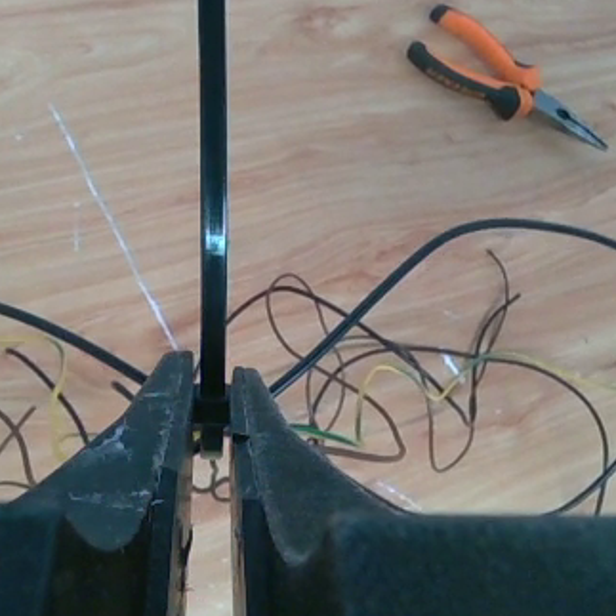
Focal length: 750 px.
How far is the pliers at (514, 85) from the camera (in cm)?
54.7
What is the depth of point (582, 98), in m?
0.574
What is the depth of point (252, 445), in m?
0.100
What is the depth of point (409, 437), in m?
0.440
